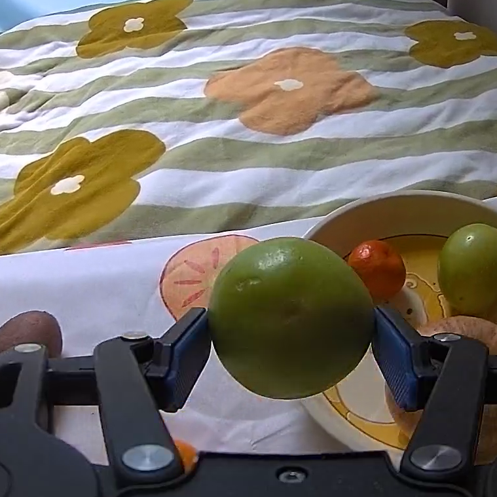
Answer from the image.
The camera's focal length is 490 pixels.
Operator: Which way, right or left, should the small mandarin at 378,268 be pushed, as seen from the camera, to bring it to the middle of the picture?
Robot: Left.
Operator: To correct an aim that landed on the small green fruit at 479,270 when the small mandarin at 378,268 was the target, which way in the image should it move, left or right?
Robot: Left.
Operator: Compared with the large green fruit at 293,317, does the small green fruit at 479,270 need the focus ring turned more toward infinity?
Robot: Yes.
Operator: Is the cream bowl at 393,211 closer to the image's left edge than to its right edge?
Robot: No.
